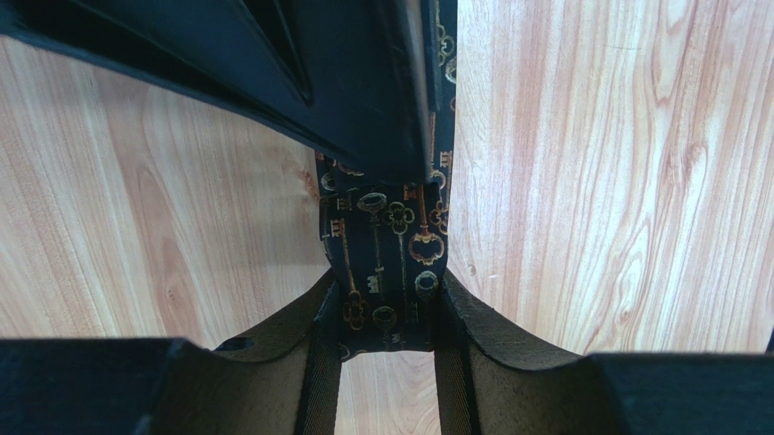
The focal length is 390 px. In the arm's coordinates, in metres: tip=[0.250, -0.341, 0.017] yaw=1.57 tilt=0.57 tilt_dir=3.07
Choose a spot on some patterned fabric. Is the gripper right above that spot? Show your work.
Patterned fabric: pixel (383, 221)
Where the gripper would land: (390, 271)
Gap right in the picture ≈ -0.003 m
Gap up in the picture ≈ 0.028 m
Picture right, in the arm's axes = (cos(yaw), sin(yaw)) = (cos(1.57), sin(1.57)) = (0.001, 1.000)
Picture up, in the arm's axes = (-sin(yaw), cos(yaw)) = (-1.000, 0.001)
Move = gap right * picture right + gap up * picture up = -0.003 * (0.001, 1.000) + 0.028 * (-1.000, 0.001) = (-0.028, -0.003) m
Target = tip + move = (0.250, -0.341) + (-0.028, -0.003) = (0.222, -0.344) m
Distance to move = sqrt((-0.028)^2 + (-0.003)^2) = 0.028 m
Lined up (within 0.02 m)? 0.028 >= 0.02, so no
